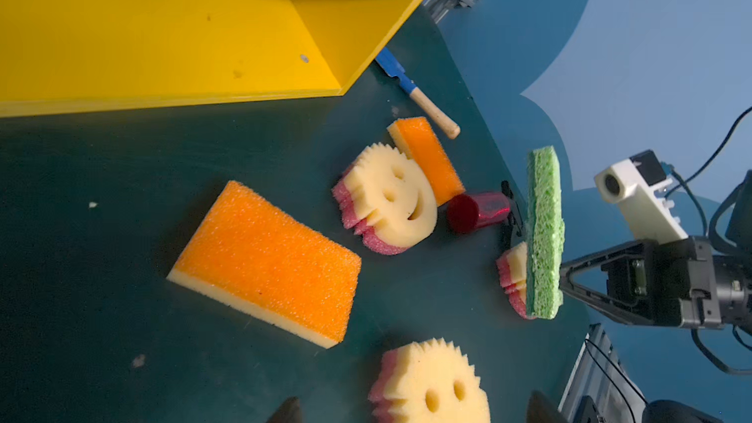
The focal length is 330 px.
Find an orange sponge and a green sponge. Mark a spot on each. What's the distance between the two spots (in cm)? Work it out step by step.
Orange sponge: at (254, 259), depth: about 22.1 cm
Green sponge: at (546, 226), depth: about 23.9 cm
Offset in the image plane: about 20.1 cm
Depth offset = 23.9 - 22.1 = 1.8 cm
Distance = sqrt(offset in the image plane^2 + depth offset^2) = sqrt(20.1^2 + 1.8^2) = 20.2 cm
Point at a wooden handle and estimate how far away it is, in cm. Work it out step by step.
Position in the image: (423, 101)
Edges: (413, 91), (457, 135)
Apparent span = sqrt((457 - 413)^2 + (135 - 91)^2) = 62 px
Actual span: about 8.9 cm
Depth = focal length * actual span / apparent span = 330 * 8.9 / 62 = 47.4 cm
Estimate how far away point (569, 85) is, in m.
0.644
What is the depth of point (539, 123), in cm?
68.8
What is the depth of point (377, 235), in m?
0.309
